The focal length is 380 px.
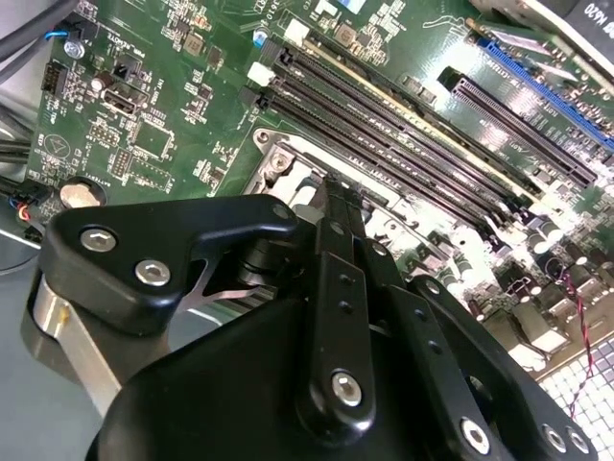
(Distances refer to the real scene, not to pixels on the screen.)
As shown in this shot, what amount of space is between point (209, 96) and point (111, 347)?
0.133 m

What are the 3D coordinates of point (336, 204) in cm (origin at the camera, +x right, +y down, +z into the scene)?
(1.1, -0.9, 14.0)

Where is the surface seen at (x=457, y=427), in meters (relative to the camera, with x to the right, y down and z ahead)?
(0.025, 0.033, 0.063)

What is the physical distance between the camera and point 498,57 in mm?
152

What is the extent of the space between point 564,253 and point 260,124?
186mm

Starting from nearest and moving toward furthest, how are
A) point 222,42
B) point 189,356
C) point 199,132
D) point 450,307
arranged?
point 189,356, point 450,307, point 222,42, point 199,132

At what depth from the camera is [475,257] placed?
221 millimetres

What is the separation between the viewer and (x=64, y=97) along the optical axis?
0.174m

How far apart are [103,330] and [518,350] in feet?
0.751

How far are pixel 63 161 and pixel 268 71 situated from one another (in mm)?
119

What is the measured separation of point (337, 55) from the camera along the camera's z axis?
15.7 centimetres

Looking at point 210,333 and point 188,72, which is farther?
point 188,72

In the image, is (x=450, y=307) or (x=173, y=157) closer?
(x=450, y=307)

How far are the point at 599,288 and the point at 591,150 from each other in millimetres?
82

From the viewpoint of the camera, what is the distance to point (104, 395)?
0.065 metres

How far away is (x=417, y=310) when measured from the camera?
9.3cm

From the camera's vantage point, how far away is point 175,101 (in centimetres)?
17.4

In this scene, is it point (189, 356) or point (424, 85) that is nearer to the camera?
point (189, 356)

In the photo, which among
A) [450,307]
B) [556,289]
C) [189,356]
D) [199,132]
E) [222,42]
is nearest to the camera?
[189,356]

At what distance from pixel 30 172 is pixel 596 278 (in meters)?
0.312

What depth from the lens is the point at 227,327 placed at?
2.89 inches

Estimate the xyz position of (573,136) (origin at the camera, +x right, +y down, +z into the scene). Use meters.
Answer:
(0.128, -0.044, 0.180)

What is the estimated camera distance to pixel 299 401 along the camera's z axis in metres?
0.063
